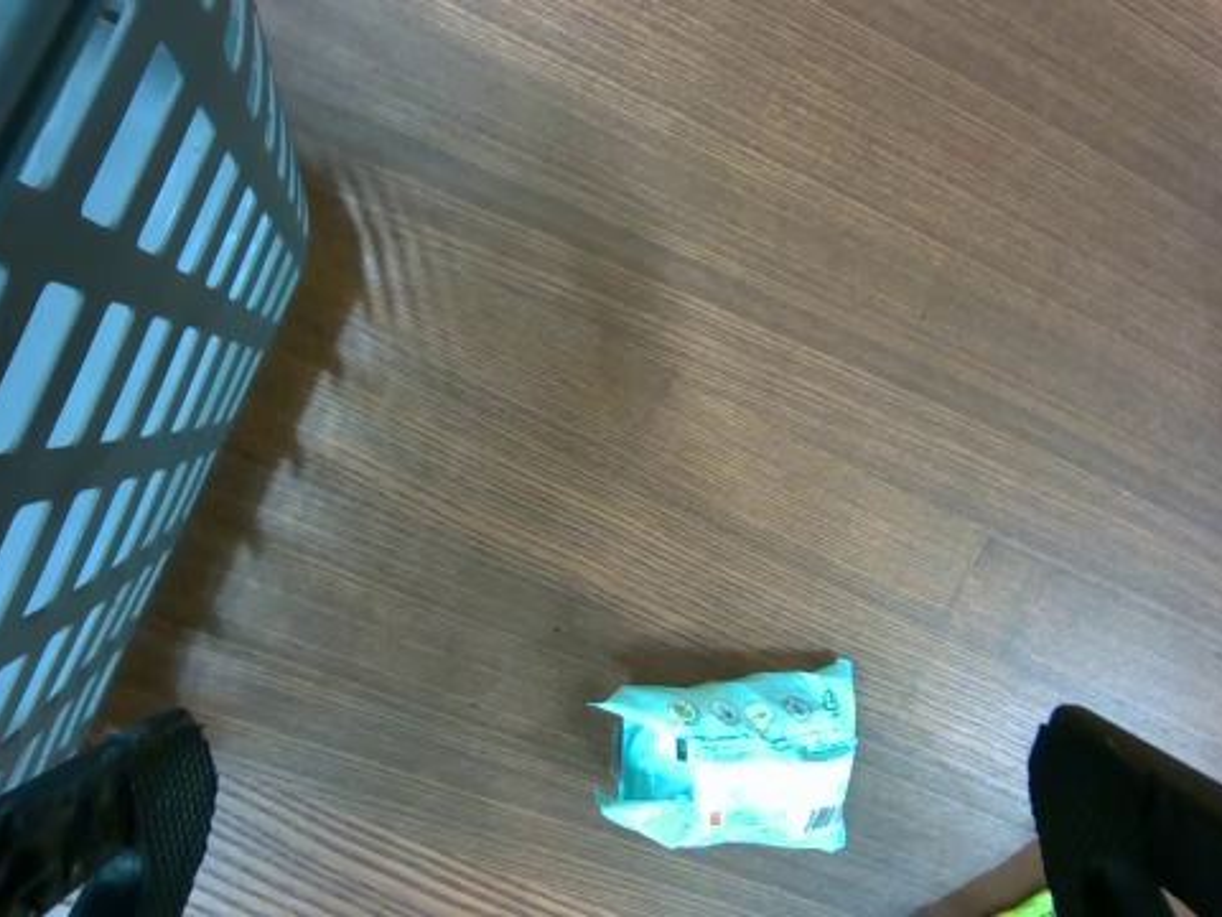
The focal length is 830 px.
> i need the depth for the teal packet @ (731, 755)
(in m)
The depth is 0.315 m.
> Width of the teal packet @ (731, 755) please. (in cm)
6.1 cm or so.
